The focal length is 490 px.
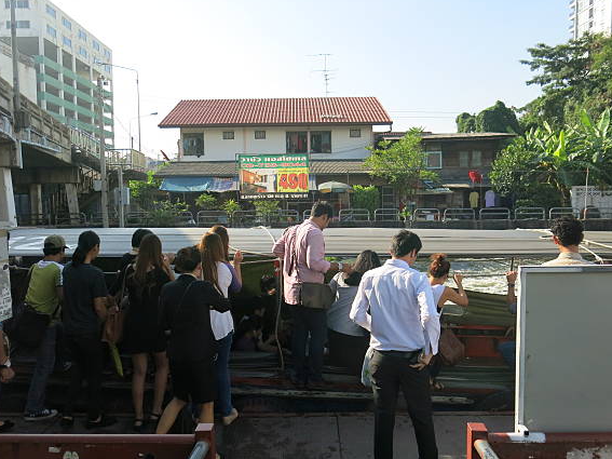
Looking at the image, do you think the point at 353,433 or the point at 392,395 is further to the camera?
the point at 353,433

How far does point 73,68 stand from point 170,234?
6731 cm

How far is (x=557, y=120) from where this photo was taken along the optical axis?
109ft

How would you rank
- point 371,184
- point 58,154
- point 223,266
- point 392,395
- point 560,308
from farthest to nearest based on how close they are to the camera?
point 371,184
point 58,154
point 223,266
point 392,395
point 560,308

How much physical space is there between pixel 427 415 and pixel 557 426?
912 millimetres

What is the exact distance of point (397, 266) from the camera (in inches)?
126

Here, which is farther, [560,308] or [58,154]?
[58,154]

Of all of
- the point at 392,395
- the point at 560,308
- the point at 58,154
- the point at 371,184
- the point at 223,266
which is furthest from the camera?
the point at 371,184

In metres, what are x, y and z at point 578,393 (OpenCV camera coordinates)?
(1.31, 0.79, 2.39)

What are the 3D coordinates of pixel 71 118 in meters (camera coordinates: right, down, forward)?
(-29.80, -14.14, 61.64)

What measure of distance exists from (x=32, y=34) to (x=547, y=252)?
6573 cm

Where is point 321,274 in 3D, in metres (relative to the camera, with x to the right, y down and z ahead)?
(0.13, 0.39, 4.21)

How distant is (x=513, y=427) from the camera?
412cm

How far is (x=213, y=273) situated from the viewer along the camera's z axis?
3692 millimetres

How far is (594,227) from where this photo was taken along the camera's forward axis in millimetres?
15095

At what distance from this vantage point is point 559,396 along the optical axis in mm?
2387

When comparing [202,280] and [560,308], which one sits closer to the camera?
[560,308]

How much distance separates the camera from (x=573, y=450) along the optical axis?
2312 millimetres

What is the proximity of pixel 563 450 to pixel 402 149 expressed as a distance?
2248 cm

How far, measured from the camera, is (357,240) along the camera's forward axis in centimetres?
519

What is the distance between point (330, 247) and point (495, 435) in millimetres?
2858

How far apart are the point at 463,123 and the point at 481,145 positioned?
14.2 m

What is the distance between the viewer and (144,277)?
3765 millimetres
